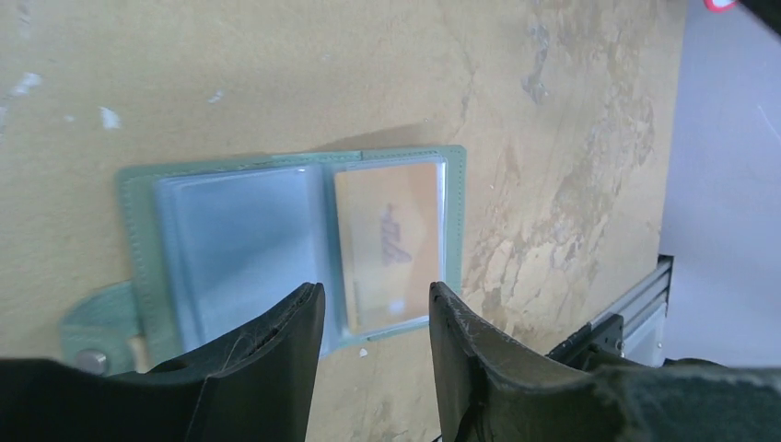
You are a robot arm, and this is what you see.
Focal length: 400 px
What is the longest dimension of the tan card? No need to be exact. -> 3 in
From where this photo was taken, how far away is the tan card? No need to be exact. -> 8 in
